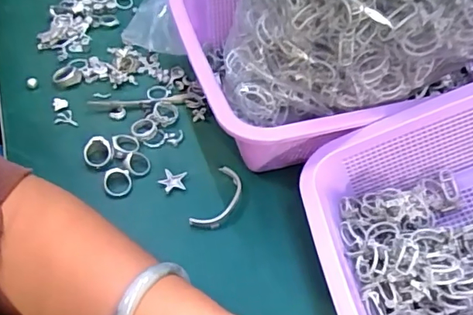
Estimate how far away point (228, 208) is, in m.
0.401
